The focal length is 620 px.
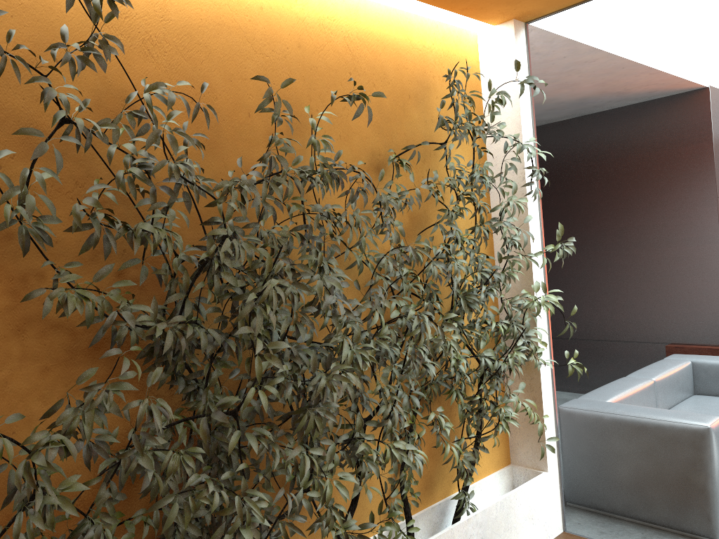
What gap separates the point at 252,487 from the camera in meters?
2.53

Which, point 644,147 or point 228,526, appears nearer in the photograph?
point 228,526

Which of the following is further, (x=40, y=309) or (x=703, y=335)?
(x=703, y=335)

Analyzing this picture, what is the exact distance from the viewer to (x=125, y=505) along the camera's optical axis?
217 centimetres

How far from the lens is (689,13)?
5.44 metres

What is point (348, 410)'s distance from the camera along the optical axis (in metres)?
2.49

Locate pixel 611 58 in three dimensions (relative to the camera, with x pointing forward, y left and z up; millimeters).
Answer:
(4502, -1820, 1526)

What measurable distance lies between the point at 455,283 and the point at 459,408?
2.12 feet

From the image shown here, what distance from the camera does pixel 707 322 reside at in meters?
5.86

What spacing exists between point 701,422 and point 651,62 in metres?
2.86

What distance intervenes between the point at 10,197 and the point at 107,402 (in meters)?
0.66

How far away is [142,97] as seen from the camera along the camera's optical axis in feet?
6.95

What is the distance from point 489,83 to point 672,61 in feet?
9.00

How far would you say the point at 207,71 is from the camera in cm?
246

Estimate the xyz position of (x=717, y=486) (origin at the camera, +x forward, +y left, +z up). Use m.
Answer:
(3.40, -1.96, -1.18)

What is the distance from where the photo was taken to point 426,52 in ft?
11.1

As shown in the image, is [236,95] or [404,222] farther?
[404,222]

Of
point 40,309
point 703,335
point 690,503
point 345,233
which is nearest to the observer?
point 40,309

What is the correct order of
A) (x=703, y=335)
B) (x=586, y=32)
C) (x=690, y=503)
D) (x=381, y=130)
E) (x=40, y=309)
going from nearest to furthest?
(x=40, y=309), (x=381, y=130), (x=690, y=503), (x=586, y=32), (x=703, y=335)

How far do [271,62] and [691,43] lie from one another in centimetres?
444

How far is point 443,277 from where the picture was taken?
11.2 feet

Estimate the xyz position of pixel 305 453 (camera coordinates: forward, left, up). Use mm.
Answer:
(2307, 202, -680)

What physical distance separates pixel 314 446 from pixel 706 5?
572cm
